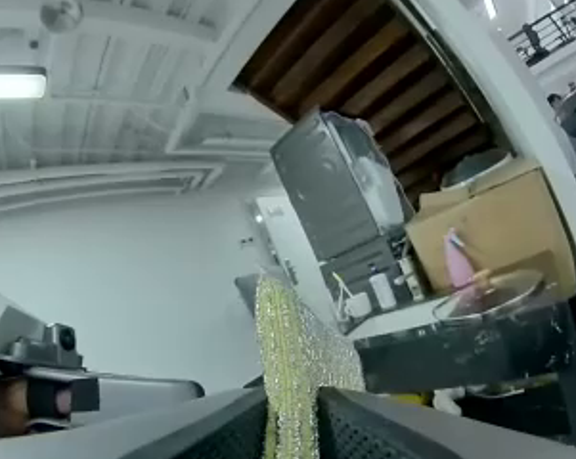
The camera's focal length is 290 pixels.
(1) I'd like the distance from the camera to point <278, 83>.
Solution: Around 2310 mm.
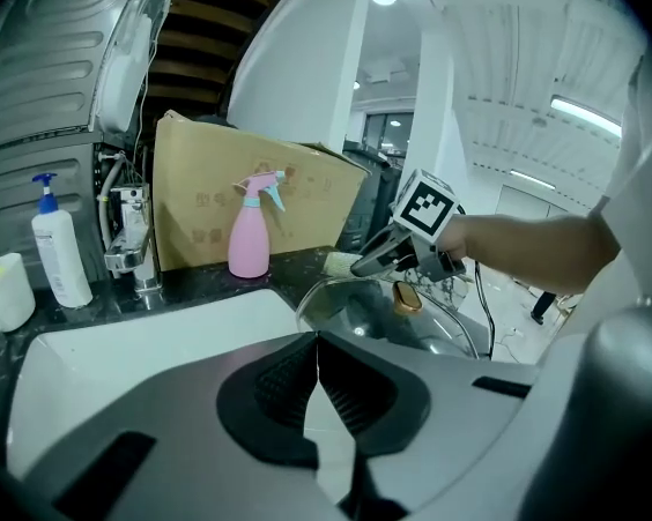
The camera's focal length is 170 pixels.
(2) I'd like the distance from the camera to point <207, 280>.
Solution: Around 287 mm.
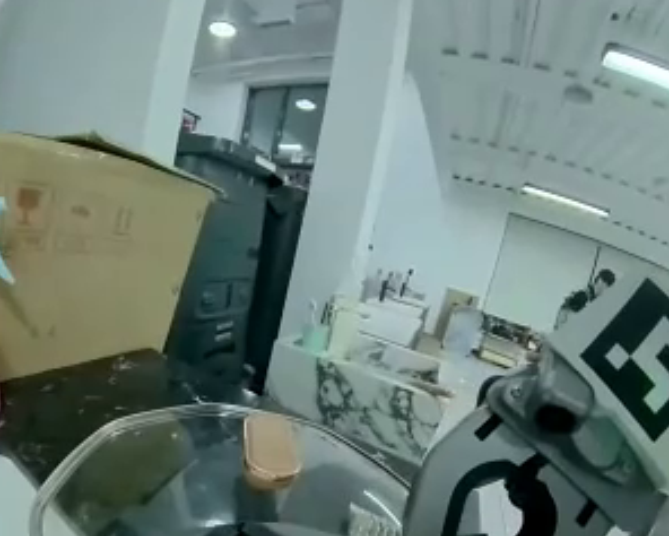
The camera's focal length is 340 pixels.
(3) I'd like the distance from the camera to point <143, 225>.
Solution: Around 408 mm.
